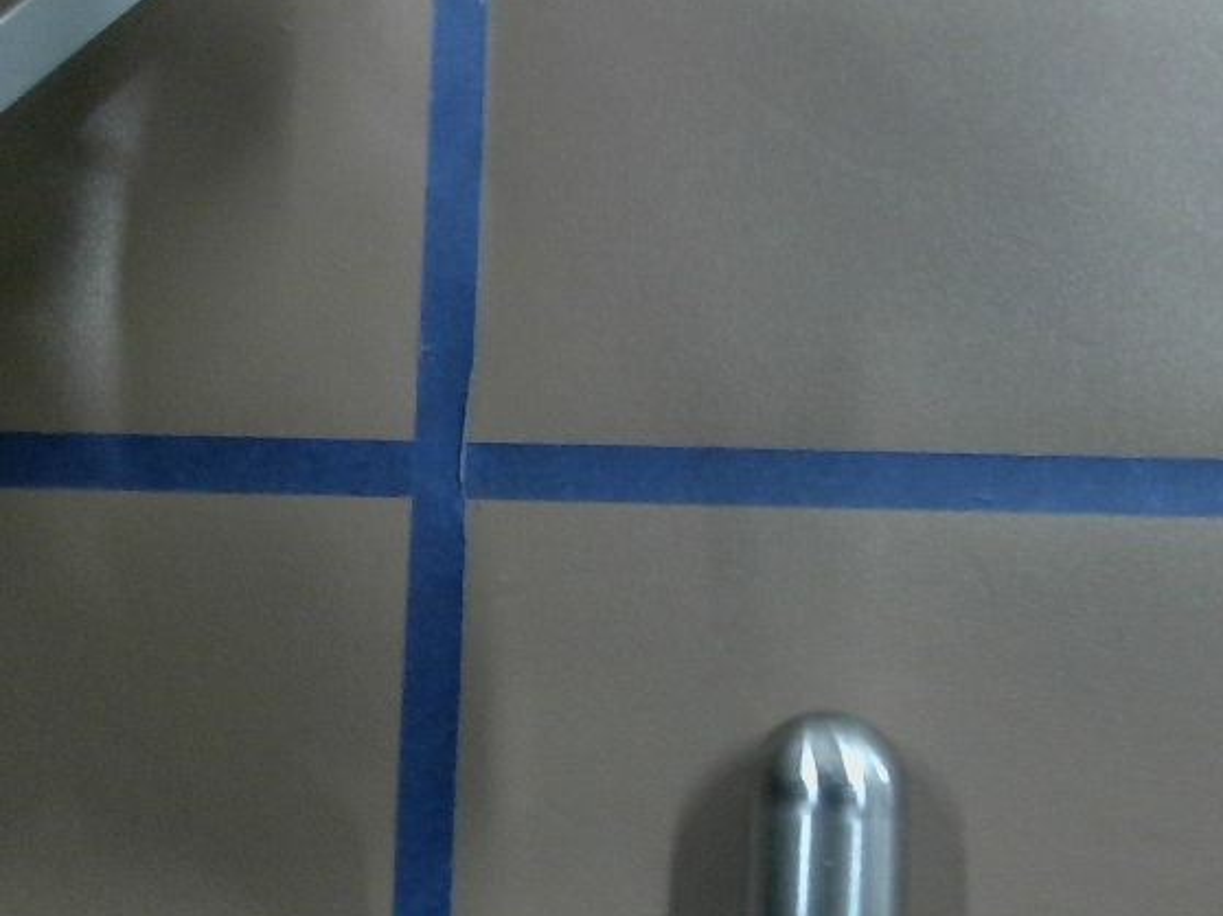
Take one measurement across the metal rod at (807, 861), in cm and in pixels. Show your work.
True size ≈ 2.2 cm
Edge pixels: (755, 860), (899, 863)
Size in pixels = √((899 - 755)² + (863 - 860)²) = 144 px
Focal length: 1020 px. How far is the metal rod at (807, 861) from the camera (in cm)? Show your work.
Distance from the camera = focal length · true size / size in pixels = 1020 · 2.2 / 144 = 15.6 cm
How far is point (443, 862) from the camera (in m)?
0.17
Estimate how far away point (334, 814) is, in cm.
16.9
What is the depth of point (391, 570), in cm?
17.2
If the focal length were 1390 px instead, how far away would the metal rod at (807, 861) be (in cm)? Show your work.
Distance from the camera = focal length · true size / size in pixels = 1390 · 2.2 / 144 = 21.2 cm
